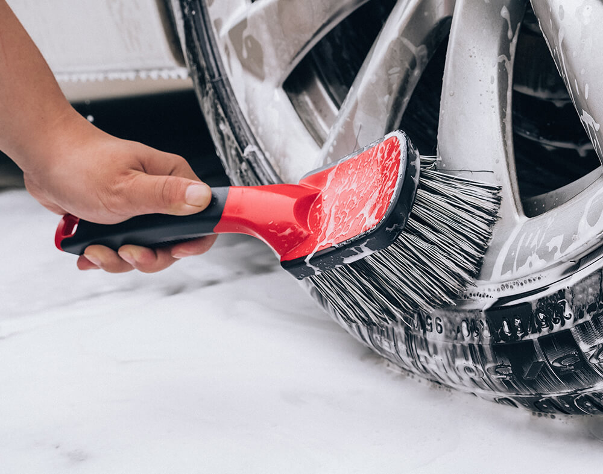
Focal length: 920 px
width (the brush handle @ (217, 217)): 0.03m
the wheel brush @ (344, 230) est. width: 0.09m
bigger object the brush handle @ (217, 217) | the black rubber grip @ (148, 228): the brush handle
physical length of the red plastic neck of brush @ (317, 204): 0.11m
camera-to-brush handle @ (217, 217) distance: 0.57m
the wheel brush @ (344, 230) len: 0.25m
